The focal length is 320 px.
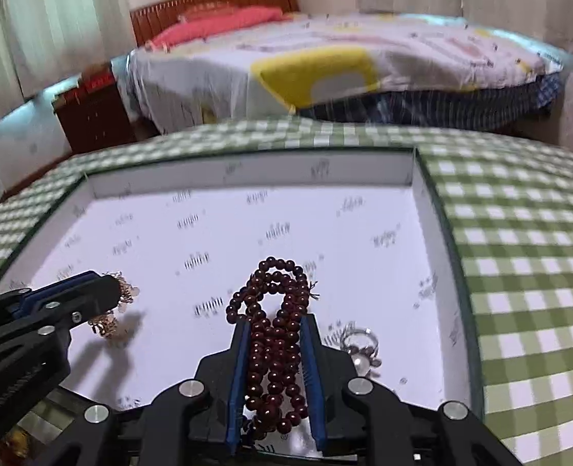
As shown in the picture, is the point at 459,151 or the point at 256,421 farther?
the point at 459,151

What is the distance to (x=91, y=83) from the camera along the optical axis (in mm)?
1557

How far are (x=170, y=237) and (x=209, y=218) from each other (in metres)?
0.033

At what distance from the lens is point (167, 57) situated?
906 mm

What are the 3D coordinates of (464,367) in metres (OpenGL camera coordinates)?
(0.073, -0.053, -0.104)

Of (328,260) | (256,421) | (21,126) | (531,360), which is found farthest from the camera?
(21,126)

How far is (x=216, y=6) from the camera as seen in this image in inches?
65.88

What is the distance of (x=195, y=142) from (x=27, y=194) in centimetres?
31.3

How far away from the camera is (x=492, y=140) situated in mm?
328

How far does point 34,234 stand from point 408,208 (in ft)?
1.049

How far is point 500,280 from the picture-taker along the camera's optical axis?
15.9 centimetres

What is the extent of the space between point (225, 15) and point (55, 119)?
1.419m

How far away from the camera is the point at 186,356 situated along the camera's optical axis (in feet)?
0.490

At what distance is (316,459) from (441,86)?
69.1cm

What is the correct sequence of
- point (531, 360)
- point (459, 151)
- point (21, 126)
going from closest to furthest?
1. point (531, 360)
2. point (459, 151)
3. point (21, 126)

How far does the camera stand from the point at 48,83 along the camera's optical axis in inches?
59.64

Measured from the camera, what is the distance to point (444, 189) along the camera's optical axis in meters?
0.233

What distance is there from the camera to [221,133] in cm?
39.0

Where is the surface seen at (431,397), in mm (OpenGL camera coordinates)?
(66, -72, -116)

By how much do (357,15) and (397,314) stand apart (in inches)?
83.31

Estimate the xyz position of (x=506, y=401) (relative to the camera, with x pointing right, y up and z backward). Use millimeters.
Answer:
(106, -77, -105)

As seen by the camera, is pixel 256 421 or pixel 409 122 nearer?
pixel 256 421

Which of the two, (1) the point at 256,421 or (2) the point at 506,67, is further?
(2) the point at 506,67
